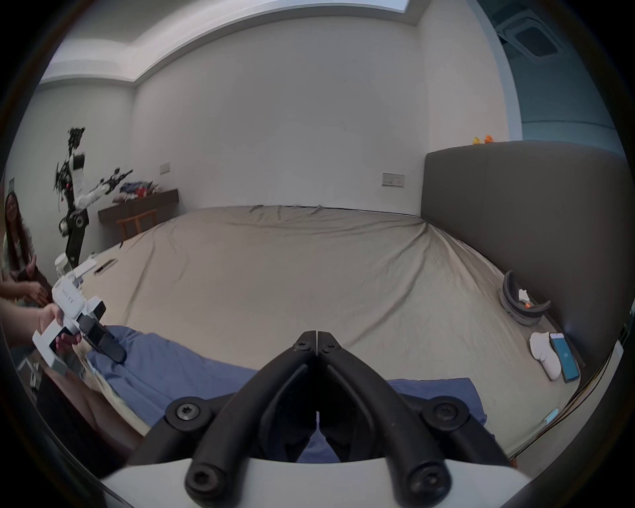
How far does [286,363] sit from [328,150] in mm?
1423

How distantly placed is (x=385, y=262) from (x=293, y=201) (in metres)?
1.040

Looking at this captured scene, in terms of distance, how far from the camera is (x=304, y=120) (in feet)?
3.807

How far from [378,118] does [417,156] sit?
40.2 cm

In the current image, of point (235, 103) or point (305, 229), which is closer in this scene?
point (305, 229)

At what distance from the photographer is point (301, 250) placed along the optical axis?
0.656 metres

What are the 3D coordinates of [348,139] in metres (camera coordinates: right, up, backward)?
(0.222, 0.835, -1.190)

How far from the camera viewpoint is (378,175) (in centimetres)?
126.9

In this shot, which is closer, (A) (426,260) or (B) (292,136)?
(A) (426,260)

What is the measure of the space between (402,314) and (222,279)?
0.455 meters

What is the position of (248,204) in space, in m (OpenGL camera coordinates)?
(-0.577, 0.416, -1.476)

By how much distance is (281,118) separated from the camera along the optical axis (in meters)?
1.167

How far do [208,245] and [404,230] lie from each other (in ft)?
3.054

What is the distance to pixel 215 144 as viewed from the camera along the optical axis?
4.199 feet

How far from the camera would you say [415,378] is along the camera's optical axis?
220mm

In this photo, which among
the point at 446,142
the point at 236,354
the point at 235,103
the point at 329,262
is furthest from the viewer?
the point at 235,103

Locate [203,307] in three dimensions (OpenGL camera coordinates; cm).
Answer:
(-25.5, -11.8, -36.1)

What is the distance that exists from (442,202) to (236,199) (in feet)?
5.067

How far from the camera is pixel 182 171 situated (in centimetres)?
139.8

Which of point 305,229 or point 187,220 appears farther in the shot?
point 187,220

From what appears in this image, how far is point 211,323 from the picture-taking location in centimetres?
31.9

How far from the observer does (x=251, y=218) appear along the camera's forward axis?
1065mm

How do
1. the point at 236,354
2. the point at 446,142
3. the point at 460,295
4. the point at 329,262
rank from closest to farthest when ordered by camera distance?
1. the point at 236,354
2. the point at 460,295
3. the point at 329,262
4. the point at 446,142
